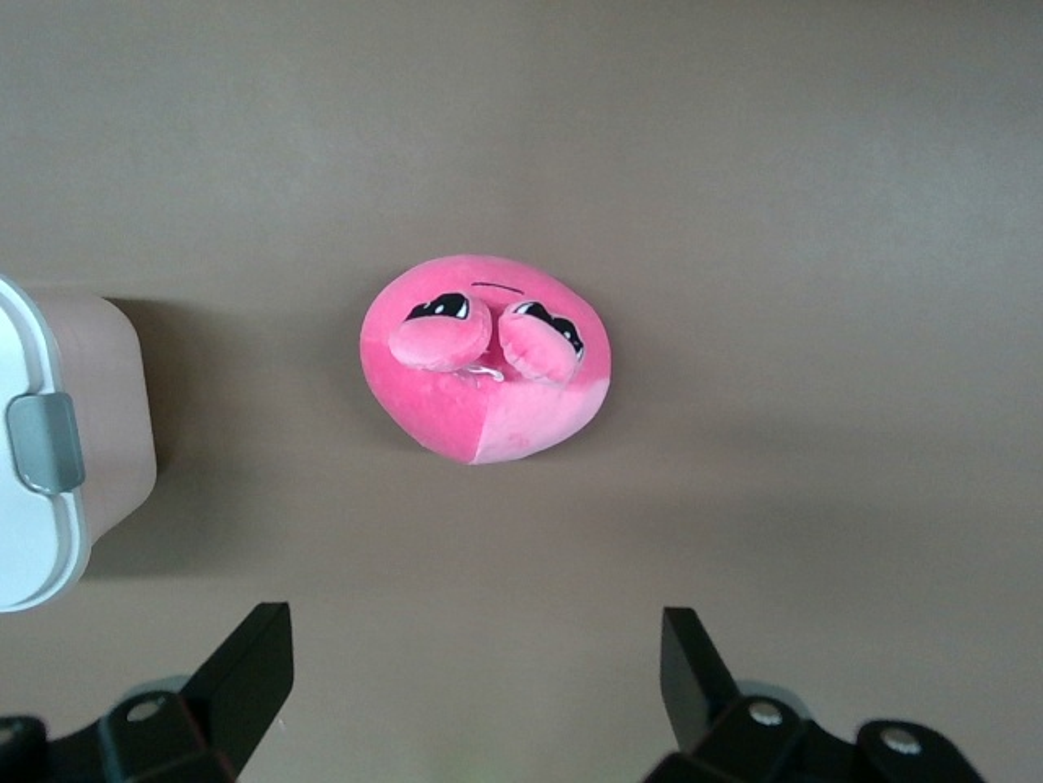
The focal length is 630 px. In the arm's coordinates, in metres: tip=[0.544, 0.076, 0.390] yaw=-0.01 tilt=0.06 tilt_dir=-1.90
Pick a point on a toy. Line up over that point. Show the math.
Toy: pixel (486, 359)
Where the gripper would land: (513, 413)
Error right in the picture ≈ -0.015 m
Error up in the picture ≈ 0.039 m
Picture right, in the arm's axes = (cos(yaw), sin(yaw)) = (cos(-0.01), sin(-0.01)) = (1.000, -0.010)
Picture up, in the arm's axes = (-sin(yaw), cos(yaw)) = (0.010, 1.000)
Move = error right × picture right + error up × picture up = -0.015 × (1.000, -0.010) + 0.039 × (0.010, 1.000) = (-0.015, 0.039) m
New position = tip + move = (0.544, 0.076) + (-0.015, 0.039) = (0.529, 0.115) m
Distance to move = √((-0.015)² + 0.039²) = 0.042 m
Lined up before moving (within 0.02 m)? 0.042 ≥ 0.02, so no
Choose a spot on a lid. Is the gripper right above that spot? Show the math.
Lid: pixel (44, 542)
Where the gripper would land: (513, 413)
Error right in the picture ≈ -0.317 m
Error up in the picture ≈ -0.081 m
Picture right, in the arm's axes = (cos(yaw), sin(yaw)) = (cos(-0.01), sin(-0.01)) = (1.000, -0.010)
Picture up, in the arm's axes = (-sin(yaw), cos(yaw)) = (0.010, 1.000)
Move = error right × picture right + error up × picture up = -0.317 × (1.000, -0.010) + (-0.081) × (0.010, 1.000) = (-0.318, -0.078) m
New position = tip + move = (0.544, 0.076) + (-0.318, -0.078) = (0.226, -0.002) m
Distance to move = √((-0.318)² + (-0.078)²) = 0.327 m
Lined up (within 0.02 m)? 0.327 ≥ 0.02, so no
